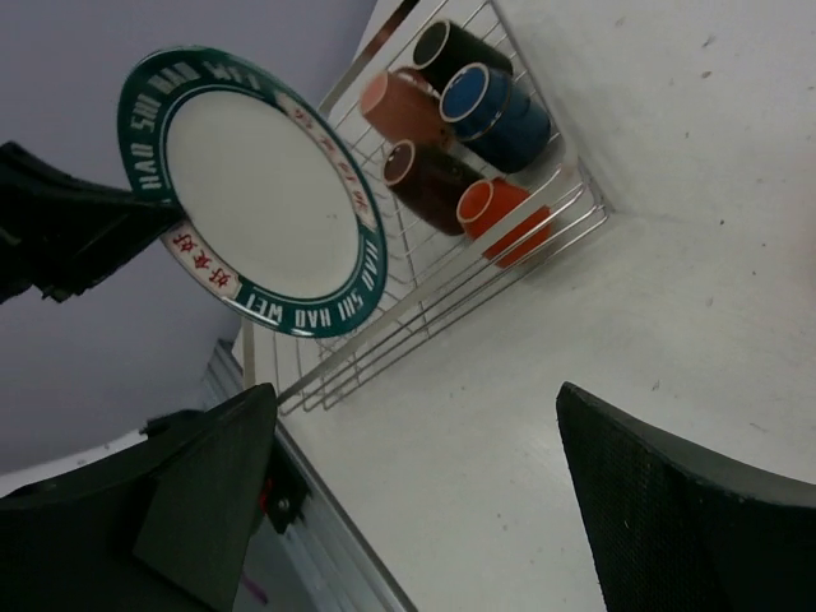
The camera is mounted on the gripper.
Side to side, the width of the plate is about 19.0 cm.
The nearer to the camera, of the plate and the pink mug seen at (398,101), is the plate.
